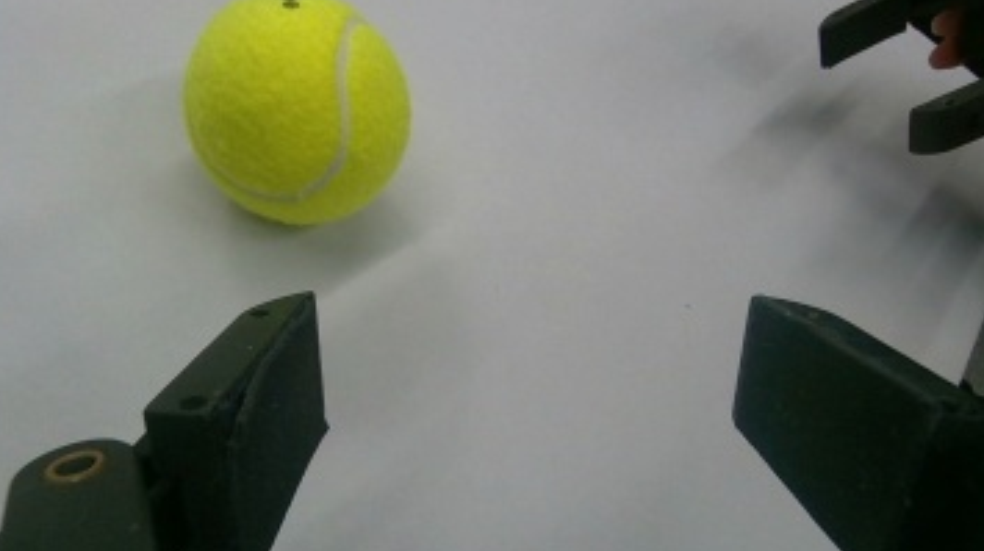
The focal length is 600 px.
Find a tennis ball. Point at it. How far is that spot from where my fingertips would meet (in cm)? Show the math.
Where the fingertips would meet: at (522, 335), depth ≈ 11.2 cm
Tennis ball: at (295, 84), depth ≈ 15.0 cm
Ahead = object depth − fingertip depth = 15.0 − 11.2 = 3.8 cm
Right of the fingertips ≈ -5.3 cm
Down from the fingertips ≈ -6.2 cm
Distance = √(ahead² + right² + down²) = √(3.8² + (-5.3)² + (-6.2)²) = 9.0 cm
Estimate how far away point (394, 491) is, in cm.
17.3
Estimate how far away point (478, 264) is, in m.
0.218
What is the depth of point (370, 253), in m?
0.206
